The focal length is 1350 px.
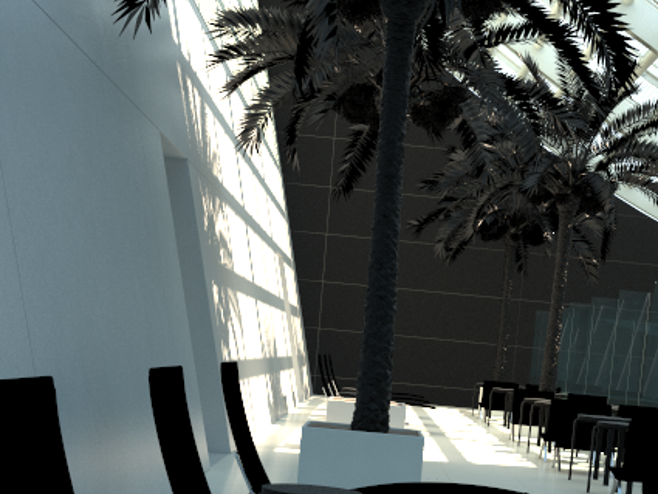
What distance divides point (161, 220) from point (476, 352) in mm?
24013

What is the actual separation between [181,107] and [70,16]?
19.3 feet

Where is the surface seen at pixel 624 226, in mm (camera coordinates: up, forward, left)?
(536, 36033, -7816)

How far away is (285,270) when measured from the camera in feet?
104

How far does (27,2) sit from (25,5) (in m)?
0.07

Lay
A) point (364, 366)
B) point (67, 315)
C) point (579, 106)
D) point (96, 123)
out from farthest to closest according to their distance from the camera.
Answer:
point (579, 106) > point (364, 366) > point (96, 123) > point (67, 315)

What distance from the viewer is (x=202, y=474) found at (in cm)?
637

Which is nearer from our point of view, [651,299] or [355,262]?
[651,299]

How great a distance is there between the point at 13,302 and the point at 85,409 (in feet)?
4.59

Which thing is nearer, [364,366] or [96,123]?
[96,123]

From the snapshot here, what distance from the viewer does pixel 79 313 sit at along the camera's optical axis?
8.46 metres

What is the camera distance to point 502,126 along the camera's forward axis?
23.6 m

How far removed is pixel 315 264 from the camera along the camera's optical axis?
119 ft

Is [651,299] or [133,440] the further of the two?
[651,299]

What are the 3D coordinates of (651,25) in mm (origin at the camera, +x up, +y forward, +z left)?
(3676, 23618, -5452)

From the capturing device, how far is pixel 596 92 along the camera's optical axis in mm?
12805

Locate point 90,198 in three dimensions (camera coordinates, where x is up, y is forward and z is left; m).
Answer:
(0.30, 9.46, 1.60)

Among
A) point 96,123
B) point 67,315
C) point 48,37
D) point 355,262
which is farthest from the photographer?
point 355,262

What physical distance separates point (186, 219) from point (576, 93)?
33.8 ft

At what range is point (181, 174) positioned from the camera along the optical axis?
1548 cm

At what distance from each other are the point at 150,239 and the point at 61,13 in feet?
9.00

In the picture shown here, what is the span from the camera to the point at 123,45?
12080 mm

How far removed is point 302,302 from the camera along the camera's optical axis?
36151 millimetres
